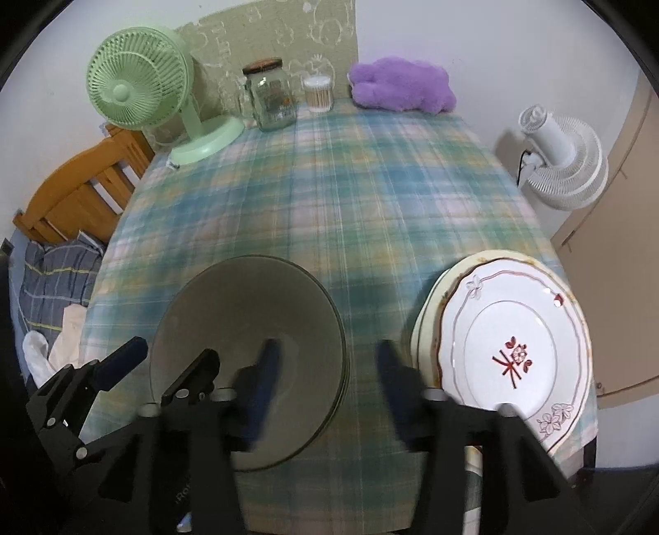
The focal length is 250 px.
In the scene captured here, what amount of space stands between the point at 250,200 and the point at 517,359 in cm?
36.4

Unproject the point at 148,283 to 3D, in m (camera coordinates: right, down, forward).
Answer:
(-0.240, 0.003, 0.279)

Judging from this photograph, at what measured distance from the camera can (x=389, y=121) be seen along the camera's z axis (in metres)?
0.404

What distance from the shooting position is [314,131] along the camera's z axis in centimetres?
40.1

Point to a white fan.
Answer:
(564, 165)

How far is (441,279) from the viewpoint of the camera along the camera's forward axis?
0.677ft

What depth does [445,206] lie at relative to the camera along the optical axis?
0.293 m

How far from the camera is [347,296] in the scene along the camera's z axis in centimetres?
24.9

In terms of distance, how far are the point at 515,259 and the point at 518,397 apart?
0.422ft

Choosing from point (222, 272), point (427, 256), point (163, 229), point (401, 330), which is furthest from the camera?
point (163, 229)

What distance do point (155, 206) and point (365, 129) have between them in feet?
1.298

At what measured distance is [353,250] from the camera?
273mm

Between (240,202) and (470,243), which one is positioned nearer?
(470,243)

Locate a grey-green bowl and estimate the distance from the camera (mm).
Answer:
(231, 313), 168 mm

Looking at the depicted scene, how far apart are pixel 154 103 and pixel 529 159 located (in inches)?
31.52

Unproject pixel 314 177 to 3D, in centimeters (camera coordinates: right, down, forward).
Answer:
(-1.8, -14.6, 33.5)

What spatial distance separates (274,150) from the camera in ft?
1.249

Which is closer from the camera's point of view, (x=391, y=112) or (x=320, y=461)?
(x=320, y=461)

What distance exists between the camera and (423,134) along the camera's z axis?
0.378 m
